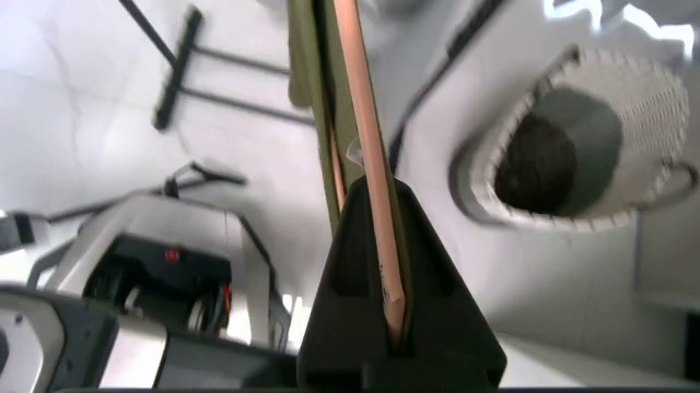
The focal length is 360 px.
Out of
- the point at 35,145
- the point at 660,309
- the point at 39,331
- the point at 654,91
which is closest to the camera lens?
the point at 39,331

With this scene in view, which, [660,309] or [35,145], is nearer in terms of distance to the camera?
[35,145]

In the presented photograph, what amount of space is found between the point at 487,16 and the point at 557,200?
2.289 feet

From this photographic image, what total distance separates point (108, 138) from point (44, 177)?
0.691ft

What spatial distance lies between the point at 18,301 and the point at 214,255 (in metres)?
0.455

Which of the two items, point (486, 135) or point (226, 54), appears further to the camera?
point (226, 54)

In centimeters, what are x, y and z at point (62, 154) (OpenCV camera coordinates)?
(-85.7, -11.8, 104.2)

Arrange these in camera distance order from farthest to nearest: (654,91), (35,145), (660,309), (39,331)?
(660,309)
(35,145)
(654,91)
(39,331)

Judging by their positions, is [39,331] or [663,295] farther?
[663,295]

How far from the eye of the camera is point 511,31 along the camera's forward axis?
1.272 m

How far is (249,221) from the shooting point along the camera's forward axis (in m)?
1.085

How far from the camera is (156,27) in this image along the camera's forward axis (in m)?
1.128

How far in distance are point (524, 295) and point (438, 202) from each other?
417 mm

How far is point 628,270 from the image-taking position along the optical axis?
1206mm

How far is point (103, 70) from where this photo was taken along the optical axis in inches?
42.99

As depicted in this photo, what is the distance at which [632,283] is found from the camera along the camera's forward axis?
120.1 cm

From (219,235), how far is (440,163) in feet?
2.375

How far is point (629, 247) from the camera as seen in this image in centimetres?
121.8

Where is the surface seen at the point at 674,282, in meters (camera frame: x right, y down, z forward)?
(1.009, 0.275, 1.083)

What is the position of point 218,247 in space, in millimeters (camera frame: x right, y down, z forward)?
(-302, 123, 814)

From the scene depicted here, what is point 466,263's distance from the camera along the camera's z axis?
3.728 ft

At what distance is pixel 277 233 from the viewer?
109.0 centimetres

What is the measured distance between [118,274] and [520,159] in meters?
1.209
